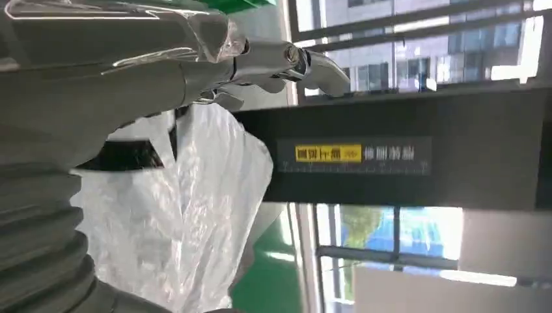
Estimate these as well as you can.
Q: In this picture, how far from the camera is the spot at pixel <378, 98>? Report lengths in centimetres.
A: about 34.1 centimeters
